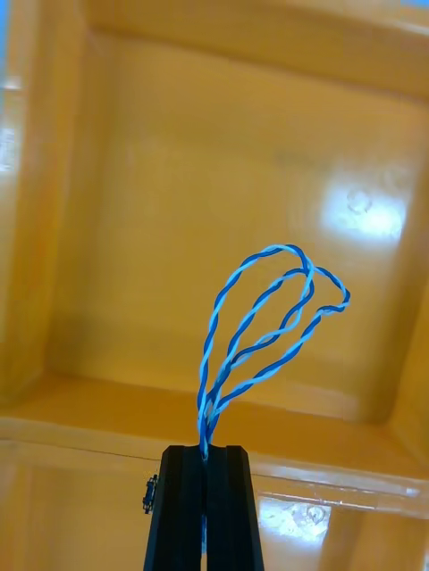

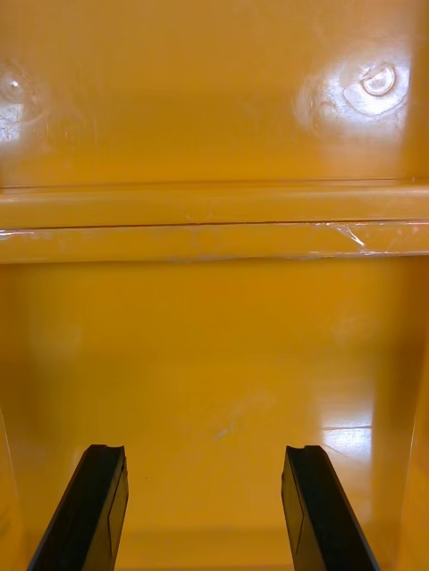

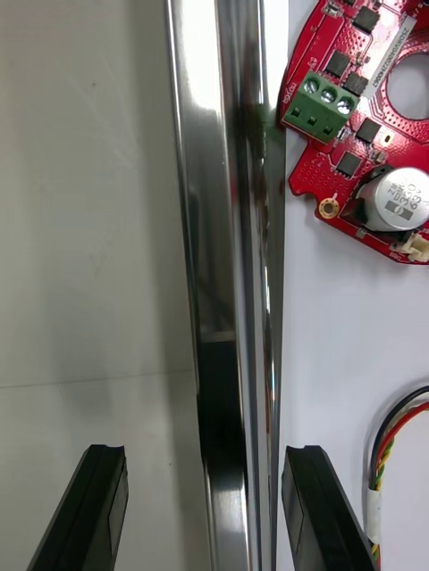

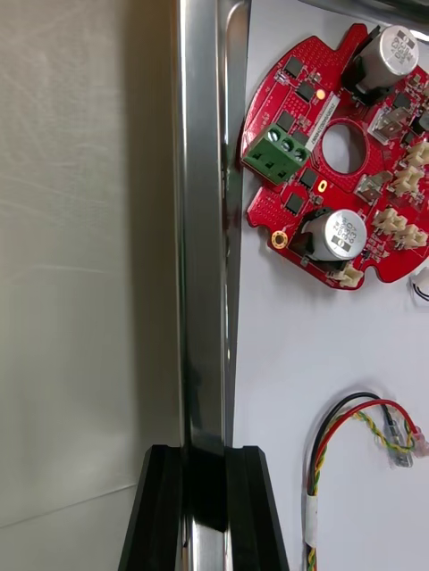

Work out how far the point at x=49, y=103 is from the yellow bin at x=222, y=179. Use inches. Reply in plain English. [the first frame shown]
roughly 5 inches
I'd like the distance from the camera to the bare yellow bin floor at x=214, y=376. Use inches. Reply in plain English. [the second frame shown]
10 inches, roughly.
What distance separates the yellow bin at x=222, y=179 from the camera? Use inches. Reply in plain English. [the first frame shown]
11 inches, roughly.
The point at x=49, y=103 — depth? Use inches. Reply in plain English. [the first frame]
Around 9 inches.
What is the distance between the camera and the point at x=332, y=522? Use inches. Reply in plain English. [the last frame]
Around 7 inches.
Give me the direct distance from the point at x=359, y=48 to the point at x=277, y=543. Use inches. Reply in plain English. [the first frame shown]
About 16 inches.
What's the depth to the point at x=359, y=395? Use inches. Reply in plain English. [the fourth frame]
Roughly 7 inches from the viewpoint.
